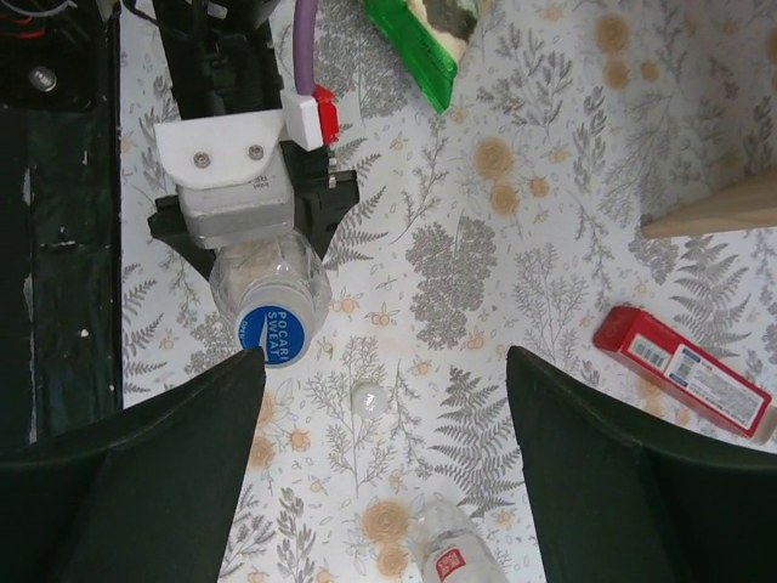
> Could a parallel gripper set to 15 millimeters close around the pale whitish cap near (367, 396)? True or false?
false
> The pale whitish cap near (367, 396) and the blue-and-white cap near (270, 334): which is further from the camera?
the pale whitish cap
> how far away is the flat red box from the camera in this shot
about 463 millimeters
